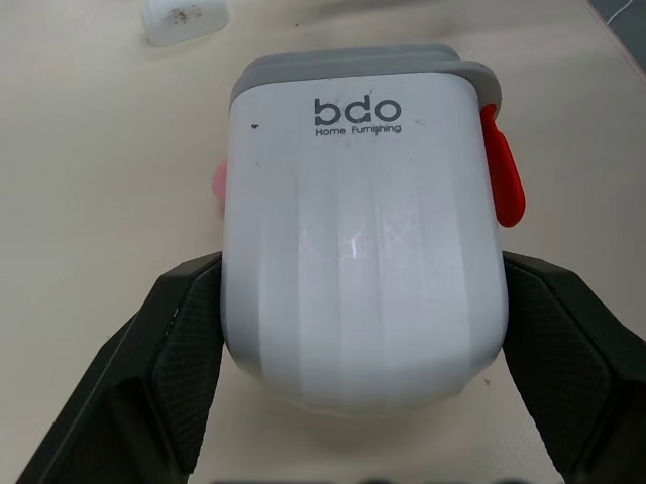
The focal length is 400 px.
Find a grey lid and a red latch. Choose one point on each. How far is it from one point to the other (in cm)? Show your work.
Grey lid: pixel (434, 57), depth: about 9.2 cm
Red latch: pixel (503, 173), depth: about 10.5 cm
Offset in the image plane: about 3.3 cm
Depth offset = 10.5 - 9.2 = 1.3 cm
Total distance = sqrt(offset in the image plane^2 + depth offset^2) = sqrt(3.3^2 + 1.3^2) = 3.5 cm
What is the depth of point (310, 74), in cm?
9.2
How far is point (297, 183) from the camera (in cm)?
8.4
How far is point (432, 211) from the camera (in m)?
0.08
